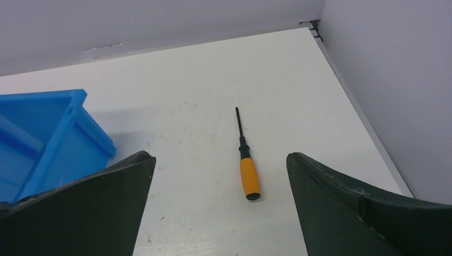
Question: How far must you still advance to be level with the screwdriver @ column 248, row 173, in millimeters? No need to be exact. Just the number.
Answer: 70

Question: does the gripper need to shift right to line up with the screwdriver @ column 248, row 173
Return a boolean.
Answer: True

